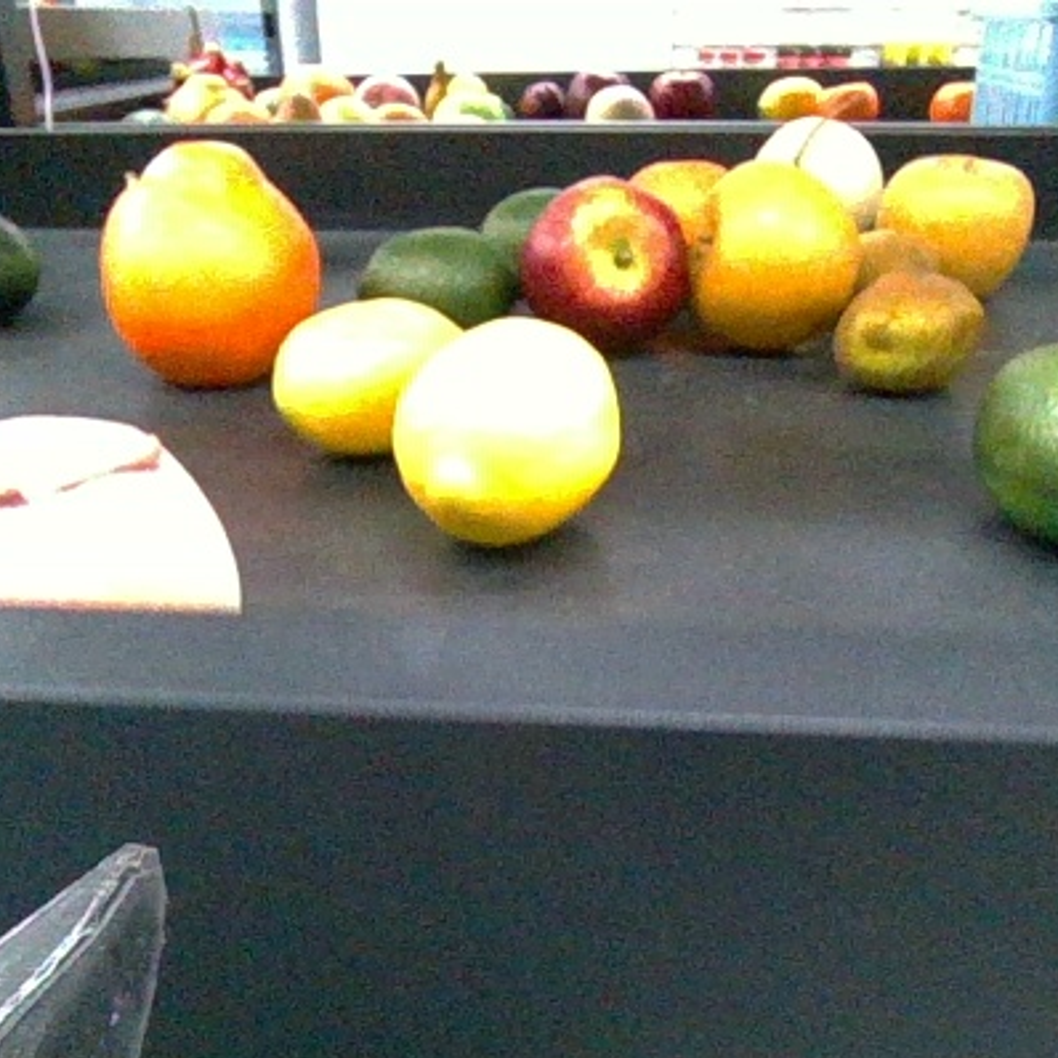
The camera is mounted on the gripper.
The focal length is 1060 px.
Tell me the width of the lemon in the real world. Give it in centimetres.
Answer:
About 7.9 cm.
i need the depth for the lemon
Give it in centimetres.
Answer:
About 32.2 cm.
